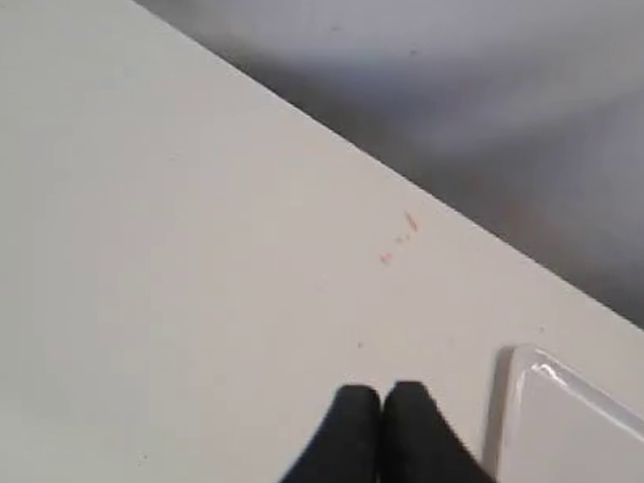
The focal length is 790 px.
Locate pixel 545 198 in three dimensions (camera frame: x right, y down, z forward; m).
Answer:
(0.236, -0.046, 0.824)

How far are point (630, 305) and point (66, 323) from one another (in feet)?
2.139

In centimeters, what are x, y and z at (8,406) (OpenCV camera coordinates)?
(-14.2, 7.5, 37.1)

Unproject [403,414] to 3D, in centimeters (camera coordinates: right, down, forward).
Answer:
(1.1, 2.3, 10.3)

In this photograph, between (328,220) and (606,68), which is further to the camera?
(606,68)

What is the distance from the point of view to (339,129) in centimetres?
81.9

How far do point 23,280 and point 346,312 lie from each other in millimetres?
203

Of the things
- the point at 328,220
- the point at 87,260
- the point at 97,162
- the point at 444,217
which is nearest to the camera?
the point at 87,260

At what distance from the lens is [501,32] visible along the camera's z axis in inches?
28.84

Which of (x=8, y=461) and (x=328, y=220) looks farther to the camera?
(x=328, y=220)

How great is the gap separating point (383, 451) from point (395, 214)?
54.9 centimetres

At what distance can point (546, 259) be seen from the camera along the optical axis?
0.864 m

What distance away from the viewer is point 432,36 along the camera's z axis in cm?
74.7

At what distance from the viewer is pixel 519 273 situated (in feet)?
2.225

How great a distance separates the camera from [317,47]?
2.548 ft

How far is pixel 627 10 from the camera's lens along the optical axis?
0.701 m

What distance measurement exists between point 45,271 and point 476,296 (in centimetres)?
32.9

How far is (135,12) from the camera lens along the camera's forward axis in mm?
644

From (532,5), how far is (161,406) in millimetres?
506

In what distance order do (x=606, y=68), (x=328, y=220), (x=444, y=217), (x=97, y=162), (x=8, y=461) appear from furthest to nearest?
(x=606, y=68)
(x=444, y=217)
(x=328, y=220)
(x=97, y=162)
(x=8, y=461)

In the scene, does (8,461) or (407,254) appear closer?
(8,461)

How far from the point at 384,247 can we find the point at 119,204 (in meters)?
0.204

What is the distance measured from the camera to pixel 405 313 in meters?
0.561
